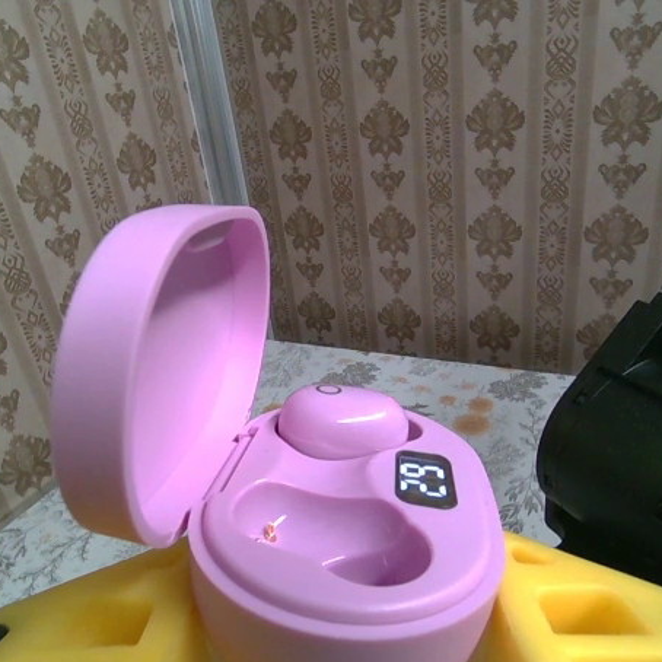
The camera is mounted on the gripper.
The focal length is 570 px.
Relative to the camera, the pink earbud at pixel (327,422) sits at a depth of 8.6cm.
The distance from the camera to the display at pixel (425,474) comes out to 8.1cm.
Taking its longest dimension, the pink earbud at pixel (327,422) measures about 2.1cm.
